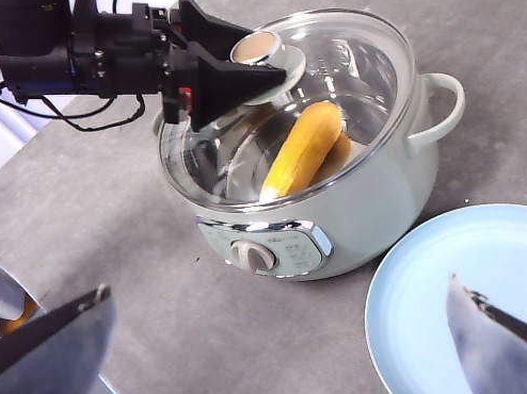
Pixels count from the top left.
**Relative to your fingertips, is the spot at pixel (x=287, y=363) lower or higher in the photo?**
In the photo, the spot at pixel (x=287, y=363) appears lower than the fingertips.

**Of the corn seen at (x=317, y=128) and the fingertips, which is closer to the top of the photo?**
The corn seen at (x=317, y=128) is closer to the top edge than the fingertips.

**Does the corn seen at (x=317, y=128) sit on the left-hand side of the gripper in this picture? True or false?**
False.

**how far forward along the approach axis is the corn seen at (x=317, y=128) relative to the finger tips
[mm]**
The corn seen at (x=317, y=128): 337 mm.

